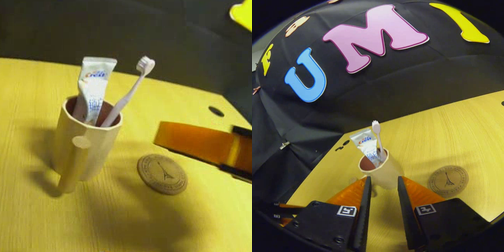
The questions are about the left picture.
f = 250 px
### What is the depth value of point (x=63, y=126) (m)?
~0.291 m

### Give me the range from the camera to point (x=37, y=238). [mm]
~230 mm

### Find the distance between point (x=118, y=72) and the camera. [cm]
~66.1 cm

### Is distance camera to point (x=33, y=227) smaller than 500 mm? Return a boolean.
True

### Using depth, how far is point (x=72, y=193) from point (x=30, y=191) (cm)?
~5.6 cm

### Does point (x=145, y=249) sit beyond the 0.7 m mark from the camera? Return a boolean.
False

